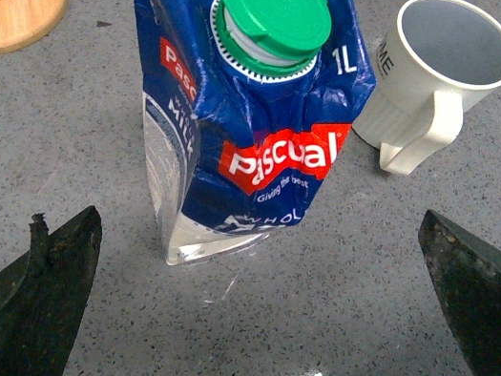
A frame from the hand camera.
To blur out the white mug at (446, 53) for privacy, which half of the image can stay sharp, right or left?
Left

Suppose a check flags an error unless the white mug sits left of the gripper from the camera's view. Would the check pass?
No

